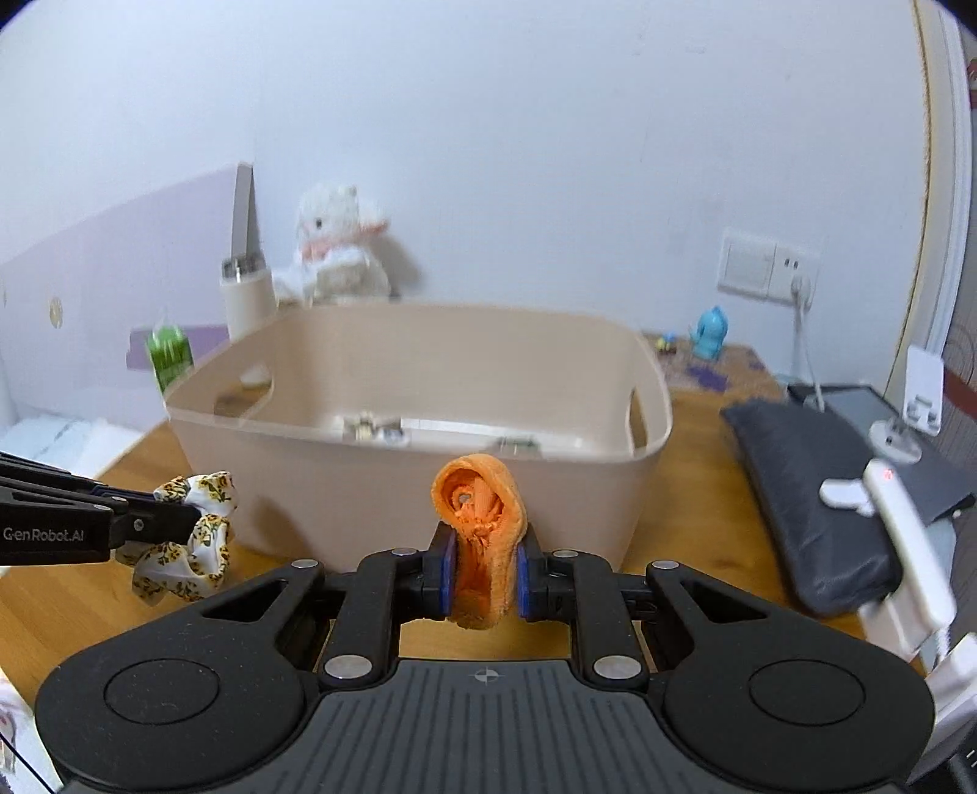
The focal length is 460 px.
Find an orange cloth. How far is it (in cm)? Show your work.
Pixel: (473, 495)
Opposite edges: (470, 455), (497, 621)
Size in the image = sqrt((497 - 470)**2 + (621 - 455)**2) = 168 px
Real size ~ 5.1 cm
Depth = focal length * real size / size in the image = 460 * 5.1 / 168 = 14.0 cm
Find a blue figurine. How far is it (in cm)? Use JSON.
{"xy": [710, 331], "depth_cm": 56.7}
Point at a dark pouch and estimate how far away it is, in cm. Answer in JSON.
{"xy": [839, 558], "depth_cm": 21.7}
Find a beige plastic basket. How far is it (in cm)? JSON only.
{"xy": [466, 376], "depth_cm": 39.2}
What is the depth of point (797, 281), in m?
0.564
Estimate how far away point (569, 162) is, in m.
0.570
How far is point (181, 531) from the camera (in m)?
0.168
